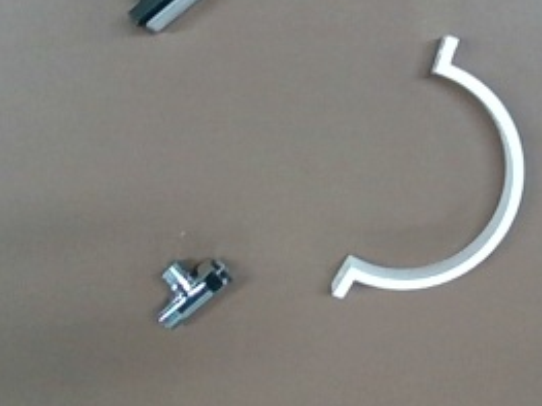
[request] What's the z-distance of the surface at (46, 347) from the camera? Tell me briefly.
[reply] It's 59.8 cm away.
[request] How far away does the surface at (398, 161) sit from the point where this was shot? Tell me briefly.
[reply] I'd say 55.6 cm.
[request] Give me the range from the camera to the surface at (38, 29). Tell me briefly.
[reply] The surface at (38, 29) sits about 55.7 cm away.
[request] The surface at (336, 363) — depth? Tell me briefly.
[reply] I'd estimate 58.6 cm.
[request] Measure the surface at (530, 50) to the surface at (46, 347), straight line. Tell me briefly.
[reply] 40.7 cm
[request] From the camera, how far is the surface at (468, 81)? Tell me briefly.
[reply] Roughly 53.7 cm.
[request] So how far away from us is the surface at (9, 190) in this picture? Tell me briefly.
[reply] 57.9 cm from the camera.
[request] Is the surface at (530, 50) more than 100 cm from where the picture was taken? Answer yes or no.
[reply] No.
